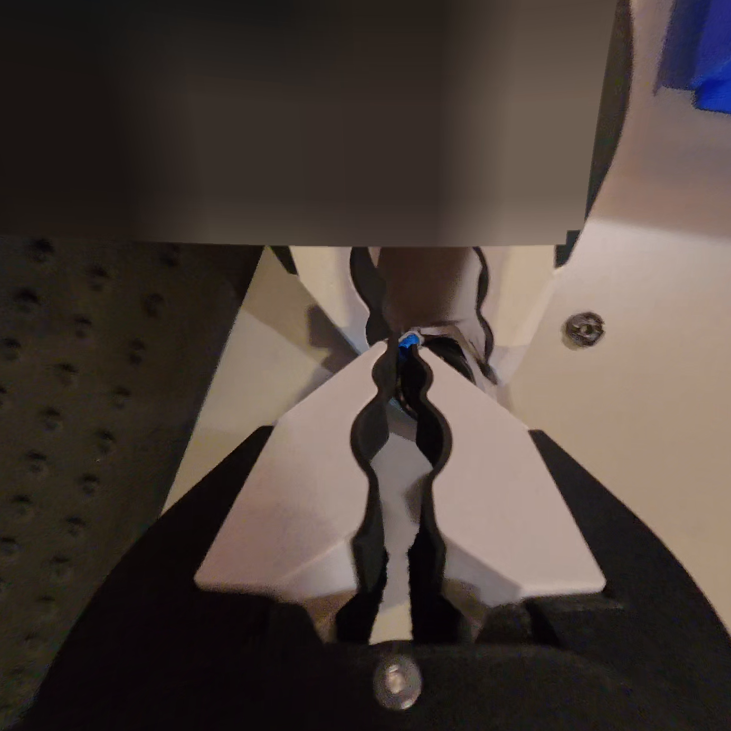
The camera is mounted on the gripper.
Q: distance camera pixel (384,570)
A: 21 cm.
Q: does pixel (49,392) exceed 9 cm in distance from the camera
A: yes
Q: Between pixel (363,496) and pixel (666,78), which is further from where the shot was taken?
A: Pixel (666,78) is the more distant one.
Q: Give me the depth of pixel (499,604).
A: Roughly 6 cm.
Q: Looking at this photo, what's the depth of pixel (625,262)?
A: 18 cm, roughly.
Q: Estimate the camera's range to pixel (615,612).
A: It's 6 cm away.
